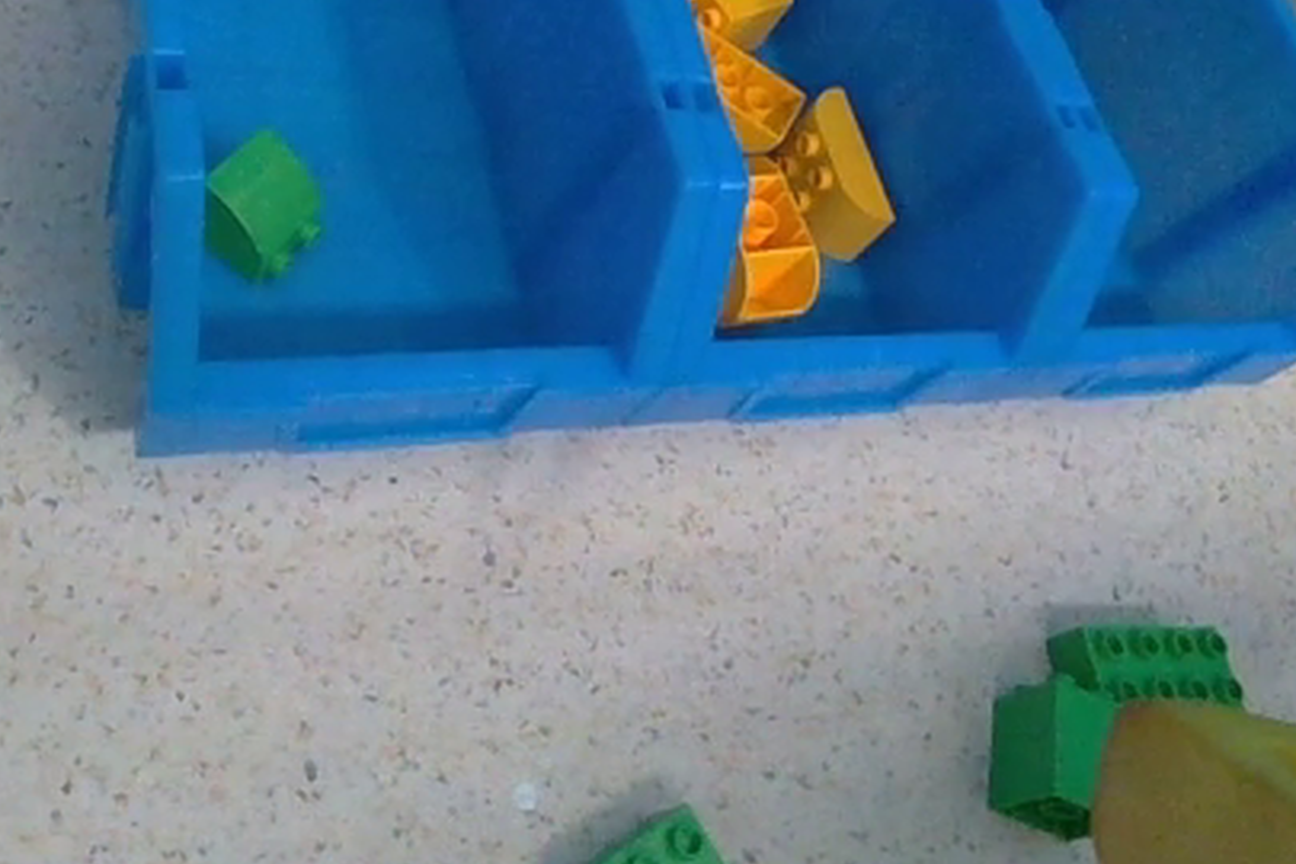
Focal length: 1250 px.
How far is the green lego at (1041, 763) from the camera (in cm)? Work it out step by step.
True size ~ 5.0 cm
Endpoints: (1027, 824), (1063, 675)
Size in the image = sqrt((1063 - 1027)**2 + (824 - 675)**2) = 153 px
Distance from the camera = focal length * true size / size in the image = 1250 * 5.0 / 153 = 40.8 cm
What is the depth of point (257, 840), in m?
0.331
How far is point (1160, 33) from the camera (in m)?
0.546
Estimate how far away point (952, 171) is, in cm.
45.6
